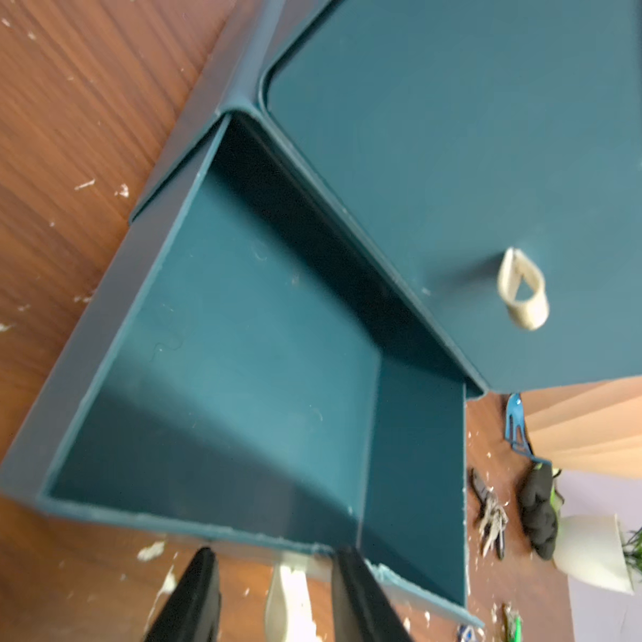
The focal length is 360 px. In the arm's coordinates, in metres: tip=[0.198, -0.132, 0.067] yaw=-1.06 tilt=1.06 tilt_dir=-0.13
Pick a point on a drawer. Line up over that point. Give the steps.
Drawer: pixel (258, 361)
Going straight down, the gripper lands at: (159, 529)
Gap right in the picture ≈ 0.042 m
Gap up in the picture ≈ 0.066 m
Picture right, in the arm's axes = (cos(yaw), sin(yaw)) = (cos(-1.06), sin(-1.06)) = (0.489, -0.872)
Picture up, in the arm's axes = (-sin(yaw), cos(yaw)) = (0.872, 0.489)
Move = gap right * picture right + gap up * picture up = 0.042 * (0.489, -0.872) + 0.066 * (0.872, 0.489) = (0.078, -0.004) m
Goal = tip + move = (0.198, -0.132) + (0.078, -0.004) = (0.276, -0.136) m
Length of the move = sqrt(0.078^2 + (-0.004)^2) = 0.078 m
Lined up already (within 0.02 m)? 0.078 >= 0.02, so no
